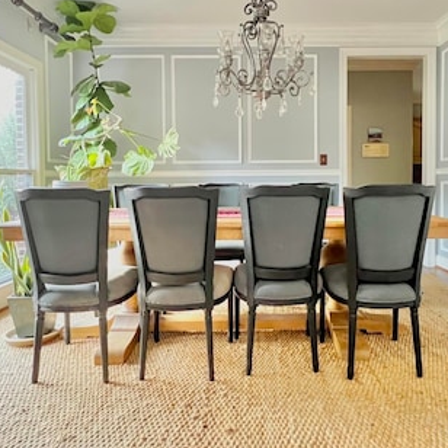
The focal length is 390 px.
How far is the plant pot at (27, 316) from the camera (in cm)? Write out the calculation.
Endpoints: (10, 316), (56, 316)
Actual size ≈ 26.1 cm
Apparent size = 56 − 10 = 46 px
Depth = focal length × actual size / apparent size = 390 × 26.1 / 46 = 221.3 cm
